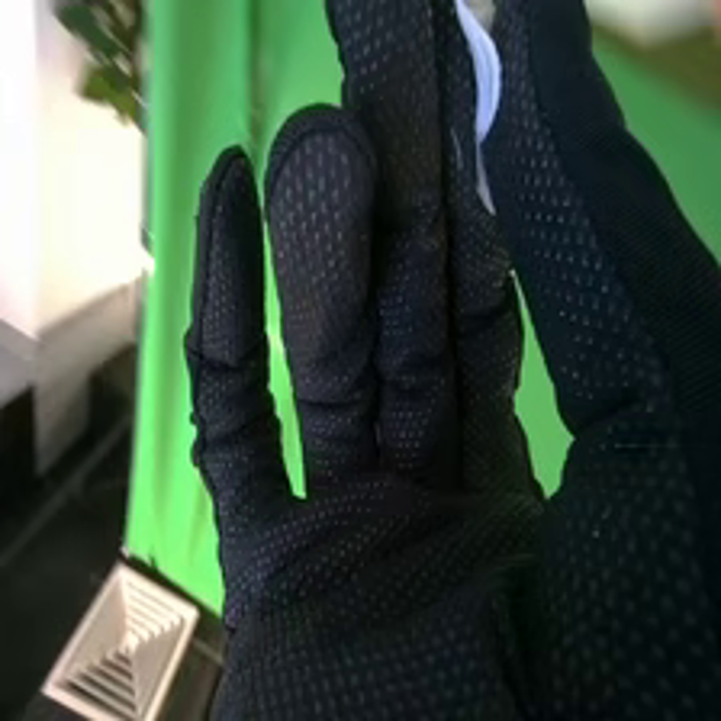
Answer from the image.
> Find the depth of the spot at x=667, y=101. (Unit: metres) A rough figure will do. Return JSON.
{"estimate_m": 0.67}
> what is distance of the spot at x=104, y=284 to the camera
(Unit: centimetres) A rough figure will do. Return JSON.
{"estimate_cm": 340}
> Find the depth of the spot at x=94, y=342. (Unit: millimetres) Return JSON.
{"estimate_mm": 3445}
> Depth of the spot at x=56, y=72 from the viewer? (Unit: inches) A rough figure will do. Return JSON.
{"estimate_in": 101}
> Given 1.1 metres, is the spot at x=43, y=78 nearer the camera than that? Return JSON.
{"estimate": false}
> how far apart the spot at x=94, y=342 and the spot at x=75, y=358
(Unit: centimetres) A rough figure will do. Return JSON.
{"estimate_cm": 19}
